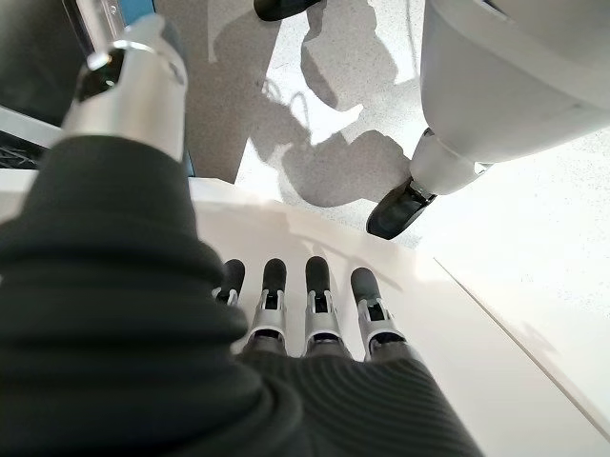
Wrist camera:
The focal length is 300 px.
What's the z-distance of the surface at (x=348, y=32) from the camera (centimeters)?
Around 52.6 cm.

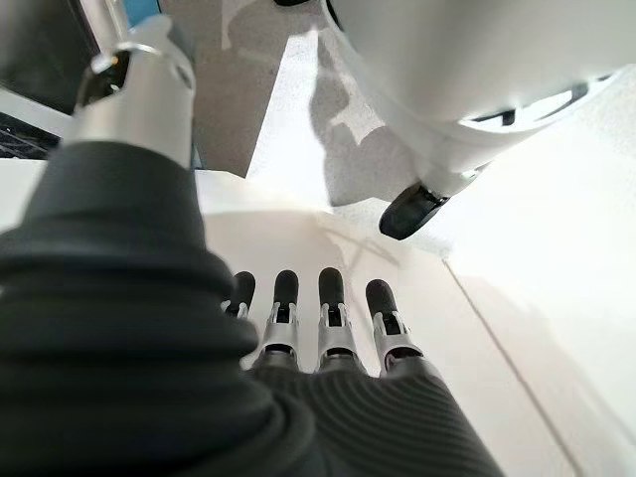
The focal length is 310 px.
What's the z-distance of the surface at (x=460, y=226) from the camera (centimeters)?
Around 56.5 cm.

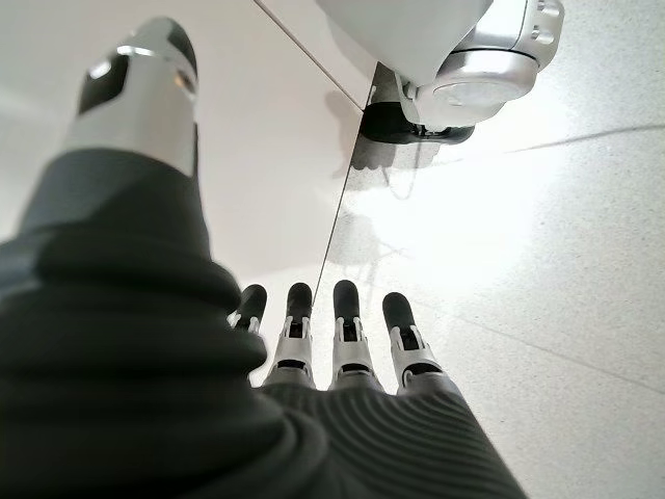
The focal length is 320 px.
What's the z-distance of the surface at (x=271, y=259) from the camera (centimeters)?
Around 38.8 cm.

